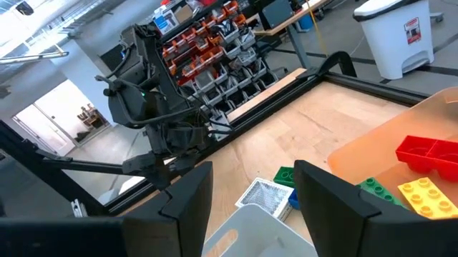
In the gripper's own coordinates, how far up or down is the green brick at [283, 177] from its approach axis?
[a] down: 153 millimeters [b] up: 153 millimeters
a
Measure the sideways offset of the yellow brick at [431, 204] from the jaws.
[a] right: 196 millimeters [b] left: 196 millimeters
a
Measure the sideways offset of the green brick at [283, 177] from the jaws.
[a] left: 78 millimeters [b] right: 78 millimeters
b
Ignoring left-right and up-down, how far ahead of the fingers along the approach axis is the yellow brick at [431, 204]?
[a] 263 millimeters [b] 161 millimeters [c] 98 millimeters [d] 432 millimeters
c
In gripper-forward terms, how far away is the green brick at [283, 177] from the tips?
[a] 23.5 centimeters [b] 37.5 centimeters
a
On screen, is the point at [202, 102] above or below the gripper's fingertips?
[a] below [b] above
b
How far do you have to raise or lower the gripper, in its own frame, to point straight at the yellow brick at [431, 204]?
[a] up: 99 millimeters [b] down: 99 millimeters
b
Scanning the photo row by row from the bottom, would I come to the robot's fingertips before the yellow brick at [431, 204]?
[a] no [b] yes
a
